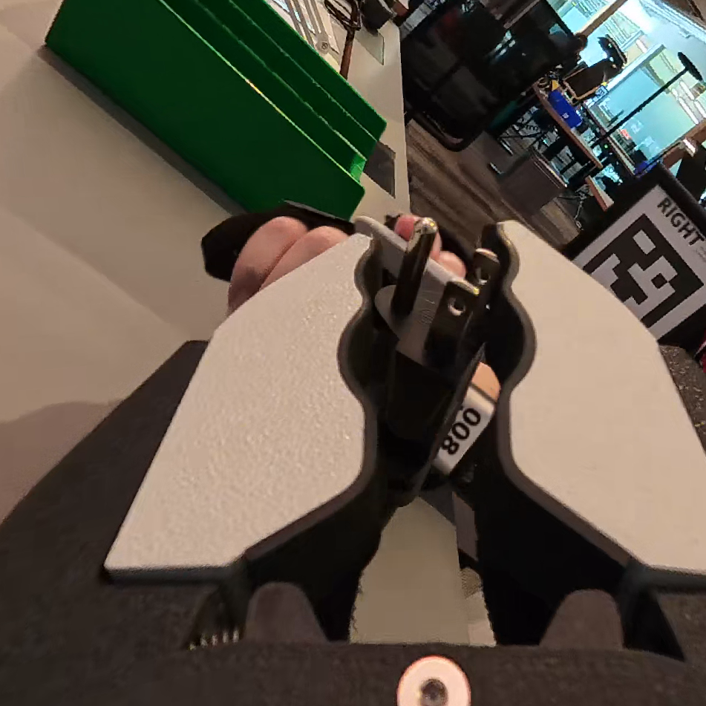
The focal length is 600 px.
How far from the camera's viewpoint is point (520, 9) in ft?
5.915

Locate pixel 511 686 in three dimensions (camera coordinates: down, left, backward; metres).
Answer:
(0.027, -0.014, -0.053)

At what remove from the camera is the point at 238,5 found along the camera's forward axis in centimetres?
63.0

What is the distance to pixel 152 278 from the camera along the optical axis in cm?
44.1

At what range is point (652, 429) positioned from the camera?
0.076 meters

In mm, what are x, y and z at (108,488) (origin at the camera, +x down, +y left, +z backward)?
(15, 27, -78)

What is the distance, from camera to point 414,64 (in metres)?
2.159

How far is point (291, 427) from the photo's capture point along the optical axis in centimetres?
8.3

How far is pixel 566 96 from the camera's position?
441.0 centimetres

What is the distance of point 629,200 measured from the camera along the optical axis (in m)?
0.880

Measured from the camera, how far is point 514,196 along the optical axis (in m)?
4.474

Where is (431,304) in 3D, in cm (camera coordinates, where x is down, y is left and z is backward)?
(-1.6, -2.4, -17.2)
